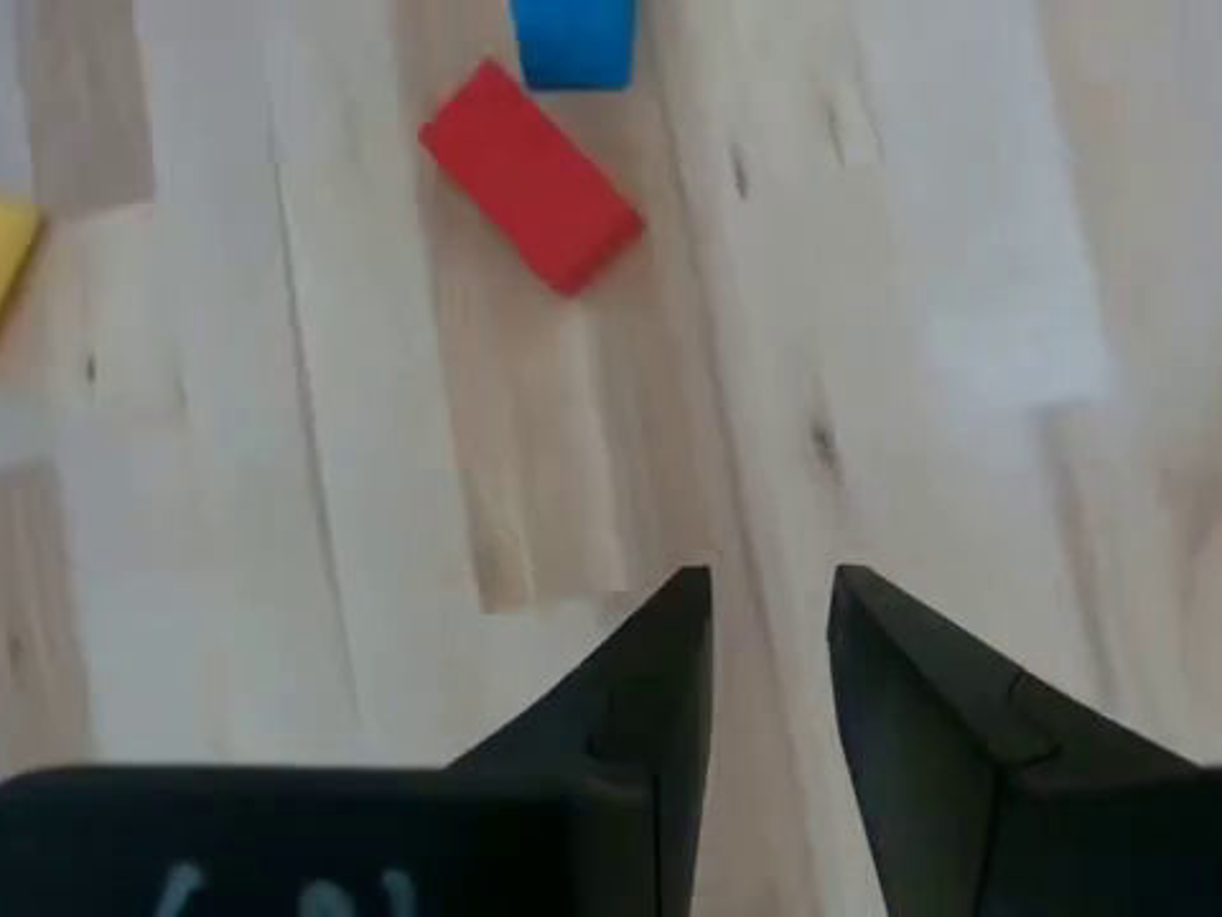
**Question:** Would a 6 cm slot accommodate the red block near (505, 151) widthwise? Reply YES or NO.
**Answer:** YES

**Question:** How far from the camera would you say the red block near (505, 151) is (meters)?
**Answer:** 0.220

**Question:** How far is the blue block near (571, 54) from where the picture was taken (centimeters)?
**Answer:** 22.5

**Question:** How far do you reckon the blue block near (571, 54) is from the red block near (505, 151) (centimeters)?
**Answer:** 3.4

